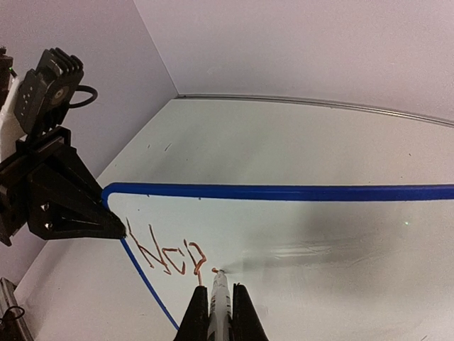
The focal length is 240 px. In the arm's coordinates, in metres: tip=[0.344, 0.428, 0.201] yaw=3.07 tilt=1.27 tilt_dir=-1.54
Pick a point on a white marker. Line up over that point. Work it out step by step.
White marker: at (217, 302)
Going straight down, the gripper lands at: (227, 293)
Gap right in the image: about 0.000 m
Gap up in the image: about -0.007 m
Image right, in the arm's axes = (cos(yaw), sin(yaw)) = (cos(3.07), sin(3.07)) = (-0.997, 0.072)
Image up, in the arm's axes = (-sin(yaw), cos(yaw)) = (-0.072, -0.997)
Move = gap right * image right + gap up * image up = 0.000 * (-0.997, 0.072) + (-0.007) * (-0.072, -0.997) = (0.001, 0.007) m
Target = tip + move = (0.344, 0.428) + (0.001, 0.007) = (0.345, 0.435) m
Length of the move = sqrt(0.001^2 + 0.007^2) = 0.007 m
Lined up to begin with (within 0.02 m)? 0.007 < 0.02, so yes
